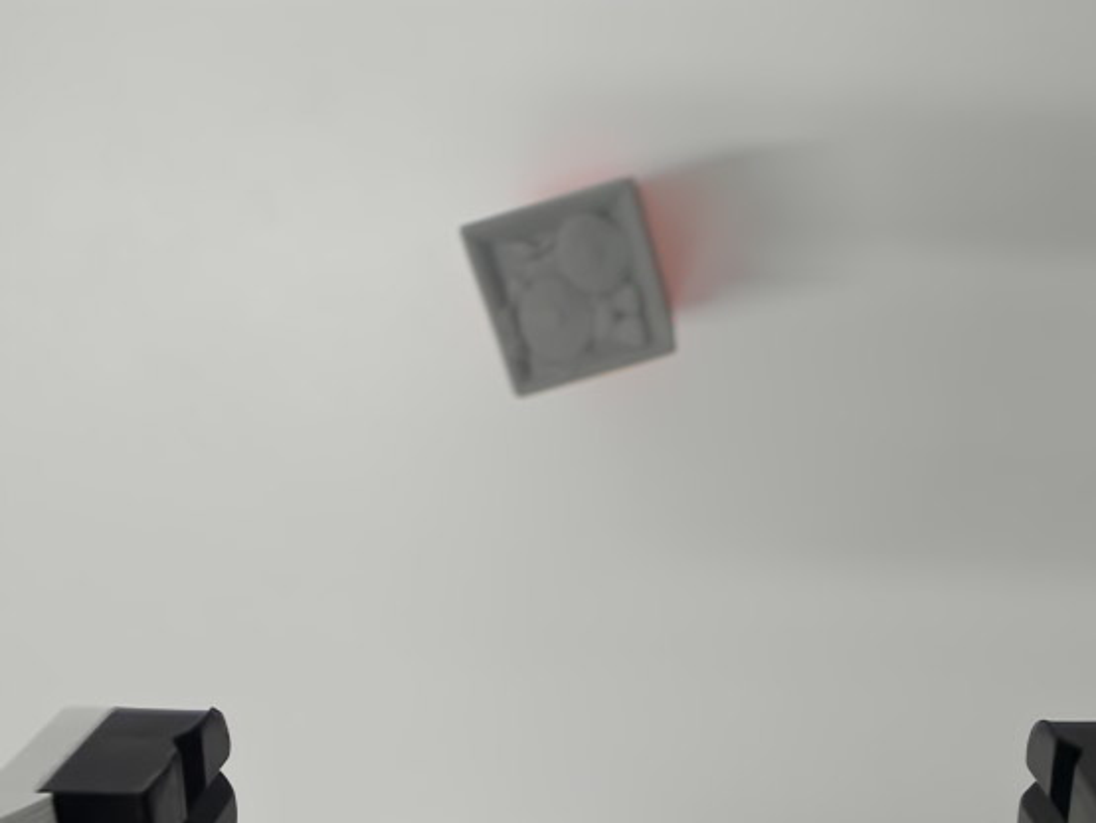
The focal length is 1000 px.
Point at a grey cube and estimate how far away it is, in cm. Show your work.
Pixel: (570, 283)
Edges: (548, 202), (599, 375)
Apparent size = sqrt((599 - 548)**2 + (375 - 202)**2) = 180 px
Physical size ~ 5.5 cm
Distance from the camera = focal length * physical size / apparent size = 1000 * 5.5 / 180 = 30.6 cm
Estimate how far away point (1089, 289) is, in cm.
40.9
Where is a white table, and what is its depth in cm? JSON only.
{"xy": [634, 594], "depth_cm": 45.3}
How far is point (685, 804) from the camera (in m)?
0.484
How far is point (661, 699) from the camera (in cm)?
46.8
